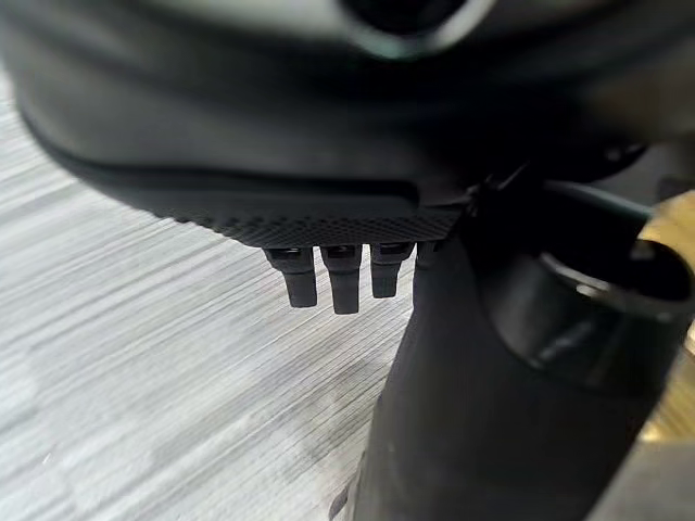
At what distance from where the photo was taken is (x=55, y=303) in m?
0.511

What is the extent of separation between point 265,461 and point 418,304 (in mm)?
465

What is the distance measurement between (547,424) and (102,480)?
583 mm

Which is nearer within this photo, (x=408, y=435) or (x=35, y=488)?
(x=408, y=435)

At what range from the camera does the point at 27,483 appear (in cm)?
41.7

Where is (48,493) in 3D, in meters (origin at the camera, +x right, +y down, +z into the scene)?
(-0.407, 0.280, 0.417)

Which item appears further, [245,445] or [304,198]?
[245,445]

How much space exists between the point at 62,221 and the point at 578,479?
766 mm

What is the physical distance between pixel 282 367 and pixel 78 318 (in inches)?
12.73

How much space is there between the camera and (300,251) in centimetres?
12.4

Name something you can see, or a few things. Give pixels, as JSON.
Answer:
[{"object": "floor", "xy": [163, 381]}]

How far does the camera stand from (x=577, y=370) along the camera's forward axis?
5.2 cm

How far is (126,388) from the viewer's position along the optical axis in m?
0.473

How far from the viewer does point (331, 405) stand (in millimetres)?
485

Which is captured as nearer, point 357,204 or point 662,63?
point 662,63

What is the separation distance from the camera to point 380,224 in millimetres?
75

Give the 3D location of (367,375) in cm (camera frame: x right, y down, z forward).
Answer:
(0.6, 15.2, 50.6)

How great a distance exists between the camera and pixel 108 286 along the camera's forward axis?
530 millimetres
